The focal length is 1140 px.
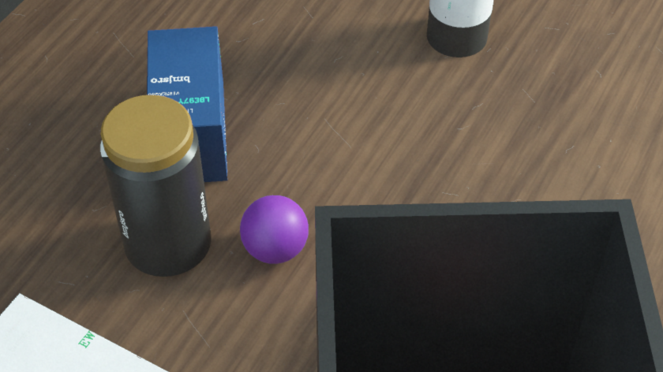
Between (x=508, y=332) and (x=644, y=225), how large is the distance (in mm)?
223

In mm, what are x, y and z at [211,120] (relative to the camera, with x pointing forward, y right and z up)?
(958, -101, 55)

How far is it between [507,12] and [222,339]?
46.4 centimetres

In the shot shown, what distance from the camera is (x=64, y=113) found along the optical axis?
1065mm

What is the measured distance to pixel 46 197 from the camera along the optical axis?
100.3 centimetres

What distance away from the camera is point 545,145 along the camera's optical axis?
41.00 inches

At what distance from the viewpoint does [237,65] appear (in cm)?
110.4

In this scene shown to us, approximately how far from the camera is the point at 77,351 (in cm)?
85.5

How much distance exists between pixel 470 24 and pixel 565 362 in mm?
360

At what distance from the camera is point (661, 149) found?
1.039 metres

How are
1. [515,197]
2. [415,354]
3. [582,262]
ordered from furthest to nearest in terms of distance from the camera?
[515,197], [415,354], [582,262]

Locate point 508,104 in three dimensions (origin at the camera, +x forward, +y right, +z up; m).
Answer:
(1.073, 0.166, 0.077)

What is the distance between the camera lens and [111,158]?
84.5cm

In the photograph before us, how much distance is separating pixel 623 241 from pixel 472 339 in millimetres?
167

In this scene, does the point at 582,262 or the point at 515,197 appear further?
the point at 515,197

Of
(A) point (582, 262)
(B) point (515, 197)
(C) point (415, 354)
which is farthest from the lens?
(B) point (515, 197)

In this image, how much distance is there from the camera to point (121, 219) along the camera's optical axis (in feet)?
2.961

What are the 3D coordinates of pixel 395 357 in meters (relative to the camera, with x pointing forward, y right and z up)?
(0.851, 0.048, -0.128)

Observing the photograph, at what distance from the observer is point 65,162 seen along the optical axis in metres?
1.027

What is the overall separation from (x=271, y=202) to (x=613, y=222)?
0.305 metres

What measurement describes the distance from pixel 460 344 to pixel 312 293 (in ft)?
0.501

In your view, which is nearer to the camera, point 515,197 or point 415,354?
point 415,354
